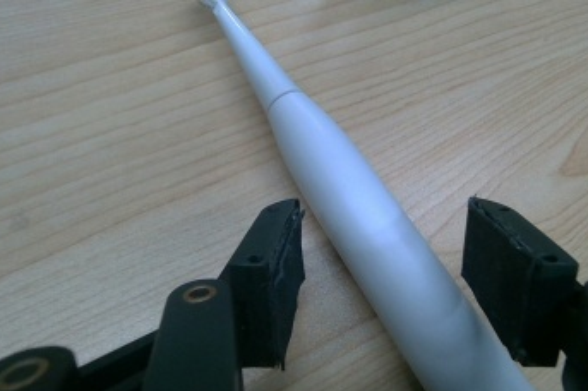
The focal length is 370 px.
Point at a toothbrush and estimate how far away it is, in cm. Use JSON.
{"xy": [472, 379], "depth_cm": 8.2}
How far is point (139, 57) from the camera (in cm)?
15.0
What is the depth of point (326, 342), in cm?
11.4
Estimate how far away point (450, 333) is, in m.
0.08
